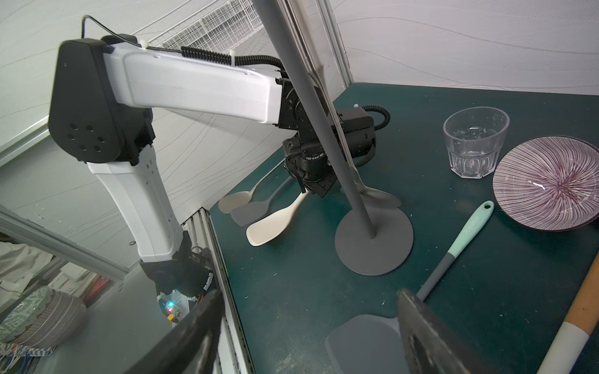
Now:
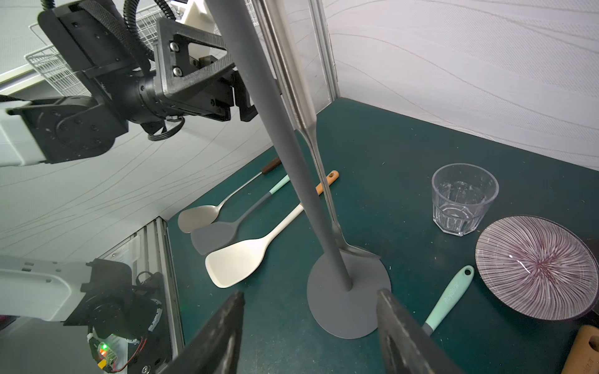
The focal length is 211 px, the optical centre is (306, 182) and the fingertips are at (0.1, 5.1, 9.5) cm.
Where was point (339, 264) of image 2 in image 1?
[364, 216]
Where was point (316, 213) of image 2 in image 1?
[333, 152]
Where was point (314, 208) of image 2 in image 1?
[330, 145]
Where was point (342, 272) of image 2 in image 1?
[366, 224]
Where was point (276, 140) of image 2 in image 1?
[293, 76]
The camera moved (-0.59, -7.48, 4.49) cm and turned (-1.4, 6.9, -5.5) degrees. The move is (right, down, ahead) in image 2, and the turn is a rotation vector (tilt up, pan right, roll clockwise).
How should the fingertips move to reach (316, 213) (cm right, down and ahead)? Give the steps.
Same point in image 1: (333, 152)
Lens distortion: small
Corrected for the turn = (333, 152) rotated by (1.4, -6.9, 5.5) degrees = (311, 149)
Parallax in y = 149 - 213 = -64 px
Pixels from centre = 149 - 182 = -33 px
Depth = (focal length * move down - pixels from centre * move ahead) / parallax = (211 * (-7.48) - (-33) * 4.49) / (-64) = (-1578.28 - (-148.17)) / (-64) = -1430.11 / (-64) = 22.3 cm
Right of the camera: about 1.0 cm
Down from the camera: about 3.1 cm
Offset = (right, down, depth) - fingertips = (1.0, 3.1, 22.3) - (0.1, 5.1, 9.5) = (0.9, -2.0, 12.8) cm
Would the fingertips close on that exact spot? no
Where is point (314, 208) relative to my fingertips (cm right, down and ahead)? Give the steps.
Same point in image 1: (330, 145)
Lens distortion: small
Corrected for the turn = (330, 145) rotated by (1.4, -6.9, 5.5) degrees = (308, 141)
Parallax in y = 141 - 208 = -67 px
Pixels from centre = 141 - 182 = -41 px
Depth = (focal length * move down - pixels from centre * move ahead) / parallax = (211 * (-7.48) - (-41) * 4.49) / (-67) = (-1578.28 - (-184.09)) / (-67) = -1394.19 / (-67) = 20.8 cm
Right of the camera: about 0.7 cm
Down from the camera: about 2.4 cm
Offset = (right, down, depth) - fingertips = (0.7, 2.4, 20.8) - (0.1, 5.1, 9.5) = (0.6, -2.7, 11.3) cm
Would the fingertips close on that exact spot? no
